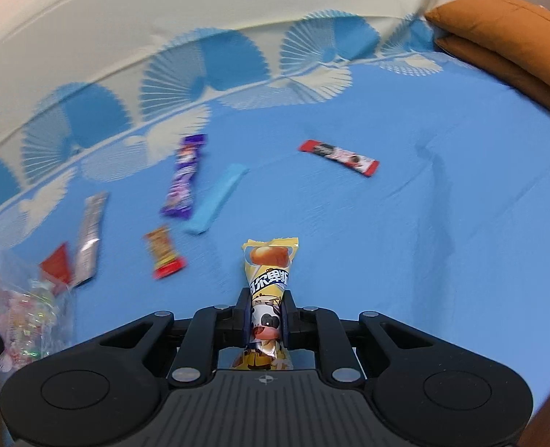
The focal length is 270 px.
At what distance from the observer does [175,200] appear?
0.284m

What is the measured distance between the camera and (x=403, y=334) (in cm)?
7.5

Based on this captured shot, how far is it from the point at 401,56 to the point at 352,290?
64.4 cm

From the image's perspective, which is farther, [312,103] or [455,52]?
[455,52]

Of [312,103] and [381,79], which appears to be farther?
[381,79]

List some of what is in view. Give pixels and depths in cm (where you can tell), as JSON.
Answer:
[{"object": "blue cloth", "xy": [433, 225], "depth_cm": 21.2}, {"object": "yellow cow-print snack packet", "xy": [269, 276], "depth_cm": 13.7}, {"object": "orange cushion", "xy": [498, 36]}]

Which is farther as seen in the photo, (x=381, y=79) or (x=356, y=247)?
(x=381, y=79)

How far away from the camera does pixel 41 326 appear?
196 millimetres

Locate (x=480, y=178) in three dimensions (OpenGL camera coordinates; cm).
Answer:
(23.0, 5.2, -23.8)

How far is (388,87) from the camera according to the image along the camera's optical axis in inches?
16.32

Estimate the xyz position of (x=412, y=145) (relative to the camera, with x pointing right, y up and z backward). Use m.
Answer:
(0.167, 0.095, -0.292)

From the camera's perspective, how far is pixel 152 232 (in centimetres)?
26.5

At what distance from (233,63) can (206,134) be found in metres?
0.199

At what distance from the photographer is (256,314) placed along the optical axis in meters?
0.118

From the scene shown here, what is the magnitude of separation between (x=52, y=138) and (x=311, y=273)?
1.799ft

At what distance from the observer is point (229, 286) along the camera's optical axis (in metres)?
0.211

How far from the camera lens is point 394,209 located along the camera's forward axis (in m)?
0.234

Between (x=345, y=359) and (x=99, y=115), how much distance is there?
1.840 ft
